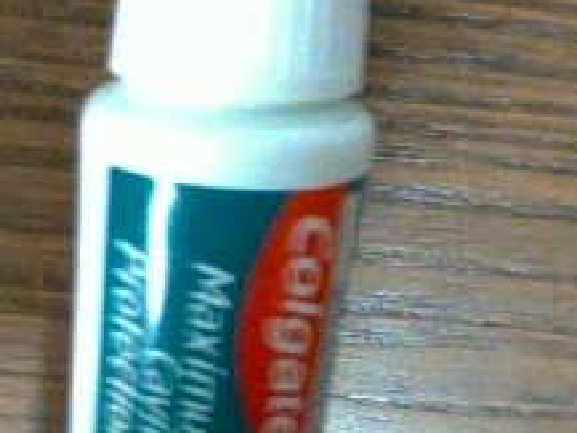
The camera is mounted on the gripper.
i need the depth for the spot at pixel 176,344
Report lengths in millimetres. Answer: 63 mm
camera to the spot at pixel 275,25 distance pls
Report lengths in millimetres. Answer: 62 mm
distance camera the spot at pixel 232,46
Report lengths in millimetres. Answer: 62 mm
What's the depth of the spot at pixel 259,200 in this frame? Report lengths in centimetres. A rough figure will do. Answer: 6 cm
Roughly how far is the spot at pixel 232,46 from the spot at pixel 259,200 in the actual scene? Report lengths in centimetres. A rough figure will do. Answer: 1 cm
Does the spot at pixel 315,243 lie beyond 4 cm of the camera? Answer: yes
